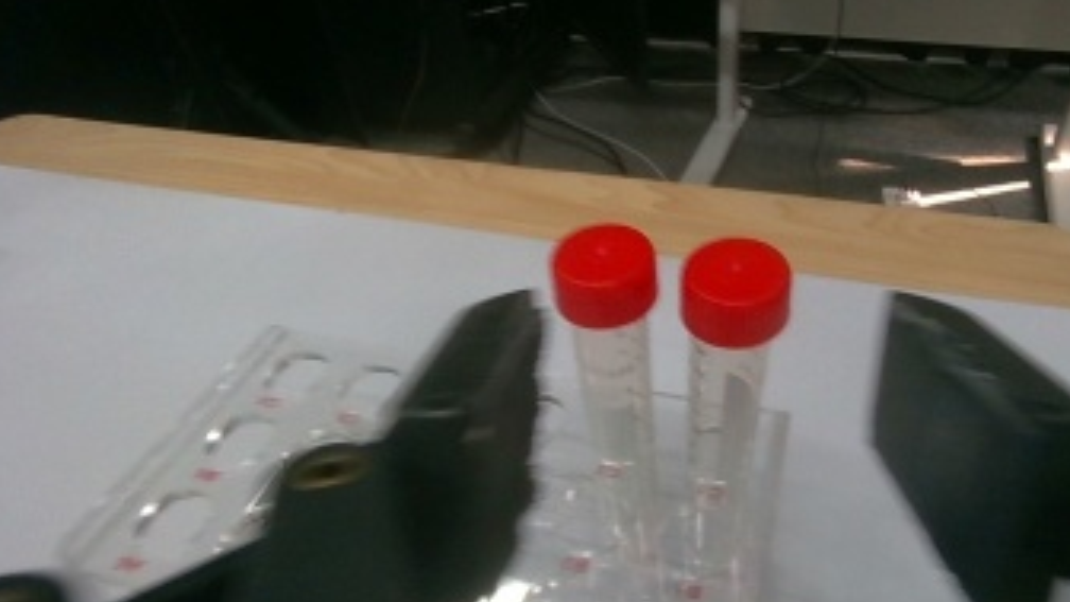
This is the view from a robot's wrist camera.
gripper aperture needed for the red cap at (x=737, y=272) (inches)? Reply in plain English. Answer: A gripper closing on the red cap at (x=737, y=272) needs an opening of about 0.7 in.
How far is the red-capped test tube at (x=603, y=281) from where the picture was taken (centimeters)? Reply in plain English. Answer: The depth of the red-capped test tube at (x=603, y=281) is 12.8 cm.
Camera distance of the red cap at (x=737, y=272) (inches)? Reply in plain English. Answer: From where the picture was taken, the red cap at (x=737, y=272) is about 5.1 in away.
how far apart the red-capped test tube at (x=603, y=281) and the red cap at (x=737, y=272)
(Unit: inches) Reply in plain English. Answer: The actual distance between the red-capped test tube at (x=603, y=281) and the red cap at (x=737, y=272) is close to 1.0 in.
